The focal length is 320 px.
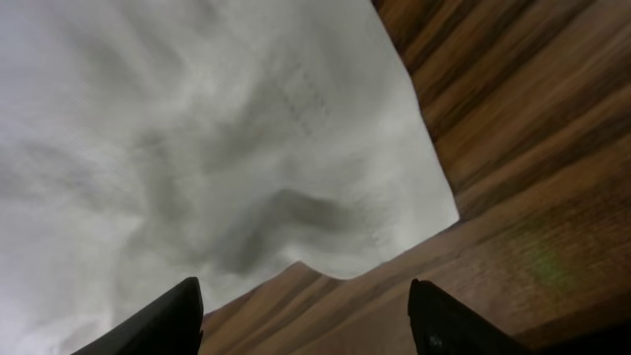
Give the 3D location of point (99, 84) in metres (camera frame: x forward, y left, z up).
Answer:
(0.077, 0.052, 0.022)

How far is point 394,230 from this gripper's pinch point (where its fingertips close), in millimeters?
32

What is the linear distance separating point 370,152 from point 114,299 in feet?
0.44

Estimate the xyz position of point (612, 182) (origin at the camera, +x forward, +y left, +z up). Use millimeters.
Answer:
(84, -80, -2)

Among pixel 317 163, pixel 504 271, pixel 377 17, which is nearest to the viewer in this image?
pixel 377 17

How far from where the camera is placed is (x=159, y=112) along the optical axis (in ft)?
0.26

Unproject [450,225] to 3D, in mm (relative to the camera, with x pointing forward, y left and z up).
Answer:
(98, -42, -15)

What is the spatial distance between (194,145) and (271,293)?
0.245 ft

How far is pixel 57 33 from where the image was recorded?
0.07 metres

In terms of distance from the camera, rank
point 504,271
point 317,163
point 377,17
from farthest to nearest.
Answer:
1. point 504,271
2. point 317,163
3. point 377,17

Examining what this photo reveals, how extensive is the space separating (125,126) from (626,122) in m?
0.12

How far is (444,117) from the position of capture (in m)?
0.08

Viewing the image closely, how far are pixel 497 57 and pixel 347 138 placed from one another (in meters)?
0.04

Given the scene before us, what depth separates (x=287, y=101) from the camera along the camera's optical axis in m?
0.08

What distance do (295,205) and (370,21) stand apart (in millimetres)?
53

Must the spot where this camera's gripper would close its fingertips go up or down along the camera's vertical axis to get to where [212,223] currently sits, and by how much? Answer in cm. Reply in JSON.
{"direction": "up", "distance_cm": 2.0}

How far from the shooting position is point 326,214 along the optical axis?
9.5cm

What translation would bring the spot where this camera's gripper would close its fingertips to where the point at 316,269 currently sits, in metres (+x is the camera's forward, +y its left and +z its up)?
(0.015, -0.002, 0.003)

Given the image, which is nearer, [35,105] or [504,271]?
[35,105]

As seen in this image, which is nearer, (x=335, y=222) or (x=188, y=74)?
(x=188, y=74)

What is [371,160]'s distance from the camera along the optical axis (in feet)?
0.28

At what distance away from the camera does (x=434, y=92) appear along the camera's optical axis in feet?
0.24

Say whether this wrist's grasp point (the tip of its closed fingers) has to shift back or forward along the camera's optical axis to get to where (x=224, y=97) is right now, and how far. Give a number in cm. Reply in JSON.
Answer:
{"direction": "back", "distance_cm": 1.9}

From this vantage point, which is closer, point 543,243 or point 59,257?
point 543,243

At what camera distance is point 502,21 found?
0.205 feet

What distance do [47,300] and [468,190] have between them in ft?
0.62

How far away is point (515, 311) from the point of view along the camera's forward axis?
126 mm
